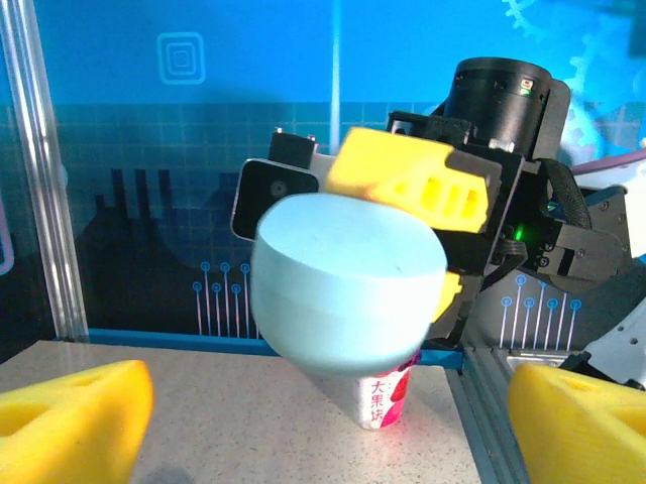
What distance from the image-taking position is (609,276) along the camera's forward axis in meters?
0.242

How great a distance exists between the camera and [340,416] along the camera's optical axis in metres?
0.503

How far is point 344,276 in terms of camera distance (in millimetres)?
65

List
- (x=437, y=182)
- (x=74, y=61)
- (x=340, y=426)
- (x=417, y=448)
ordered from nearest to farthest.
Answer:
(x=437, y=182), (x=417, y=448), (x=340, y=426), (x=74, y=61)

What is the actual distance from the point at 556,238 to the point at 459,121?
0.371ft

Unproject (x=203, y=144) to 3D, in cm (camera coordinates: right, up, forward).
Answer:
(-19.7, 15.9, 64.5)

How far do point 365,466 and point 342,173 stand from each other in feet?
1.366

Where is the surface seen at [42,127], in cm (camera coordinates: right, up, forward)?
(-46.9, 19.1, 65.1)

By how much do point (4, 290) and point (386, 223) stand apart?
0.760 metres

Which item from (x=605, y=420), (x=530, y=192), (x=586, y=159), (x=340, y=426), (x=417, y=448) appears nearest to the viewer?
(x=605, y=420)

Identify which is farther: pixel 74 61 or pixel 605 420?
pixel 74 61

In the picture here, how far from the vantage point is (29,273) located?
0.673m

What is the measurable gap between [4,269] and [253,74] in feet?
1.670

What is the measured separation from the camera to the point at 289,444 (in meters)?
0.458

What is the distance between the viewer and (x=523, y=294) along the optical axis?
63.7cm

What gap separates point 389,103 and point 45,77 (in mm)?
565

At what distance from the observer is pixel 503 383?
22.29 inches

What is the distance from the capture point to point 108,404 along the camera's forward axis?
0.077 meters

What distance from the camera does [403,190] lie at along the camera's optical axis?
110mm

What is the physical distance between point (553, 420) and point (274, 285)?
61 millimetres

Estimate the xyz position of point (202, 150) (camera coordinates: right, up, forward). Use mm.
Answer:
(-199, 150, 648)

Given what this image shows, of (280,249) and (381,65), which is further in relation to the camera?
(381,65)

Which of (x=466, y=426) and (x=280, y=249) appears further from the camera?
(x=466, y=426)
